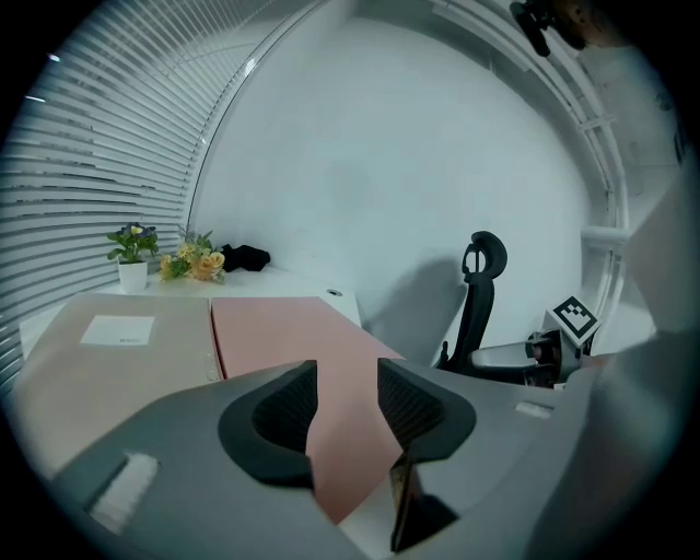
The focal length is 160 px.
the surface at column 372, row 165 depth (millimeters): 655
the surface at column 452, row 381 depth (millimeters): 60
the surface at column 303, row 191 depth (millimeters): 664
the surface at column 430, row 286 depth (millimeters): 790
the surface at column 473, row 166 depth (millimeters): 660
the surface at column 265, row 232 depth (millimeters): 692
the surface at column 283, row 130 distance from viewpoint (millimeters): 579
